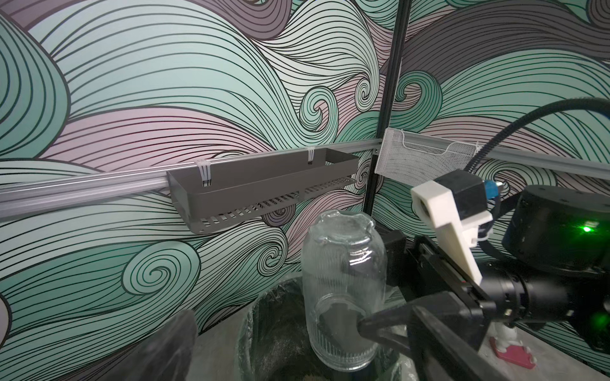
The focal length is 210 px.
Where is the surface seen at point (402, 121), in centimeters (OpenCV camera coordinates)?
(36.3, -24.8, 77.0)

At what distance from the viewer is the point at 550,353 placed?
52.1 cm

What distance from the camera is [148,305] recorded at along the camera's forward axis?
45.3cm

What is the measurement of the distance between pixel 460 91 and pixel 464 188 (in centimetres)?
64.7

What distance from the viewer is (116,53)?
0.306 metres

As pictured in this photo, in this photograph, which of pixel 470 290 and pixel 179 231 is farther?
pixel 179 231

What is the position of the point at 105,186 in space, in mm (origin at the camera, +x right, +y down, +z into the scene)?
(-302, -12, 330)

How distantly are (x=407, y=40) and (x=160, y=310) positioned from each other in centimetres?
100.5

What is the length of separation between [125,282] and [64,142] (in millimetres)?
252

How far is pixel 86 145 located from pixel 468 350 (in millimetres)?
460

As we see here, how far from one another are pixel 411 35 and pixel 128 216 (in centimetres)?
90.4

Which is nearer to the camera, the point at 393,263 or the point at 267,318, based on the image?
the point at 393,263

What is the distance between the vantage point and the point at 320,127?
2.016 ft

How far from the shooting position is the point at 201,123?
1.338 feet

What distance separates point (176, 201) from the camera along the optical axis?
0.369m

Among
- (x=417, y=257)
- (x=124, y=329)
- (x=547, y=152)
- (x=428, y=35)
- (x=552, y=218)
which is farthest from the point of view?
(x=428, y=35)

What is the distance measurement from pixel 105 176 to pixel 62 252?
137 millimetres

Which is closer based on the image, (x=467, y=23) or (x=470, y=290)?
(x=470, y=290)

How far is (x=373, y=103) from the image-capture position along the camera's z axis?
74.8cm

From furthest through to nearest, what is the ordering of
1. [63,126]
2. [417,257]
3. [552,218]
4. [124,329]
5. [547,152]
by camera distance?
[547,152], [124,329], [63,126], [417,257], [552,218]

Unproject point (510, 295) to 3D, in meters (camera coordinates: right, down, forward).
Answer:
(0.190, 0.085, 0.194)

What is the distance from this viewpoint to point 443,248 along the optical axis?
0.220 metres

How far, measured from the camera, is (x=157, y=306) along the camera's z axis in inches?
18.33
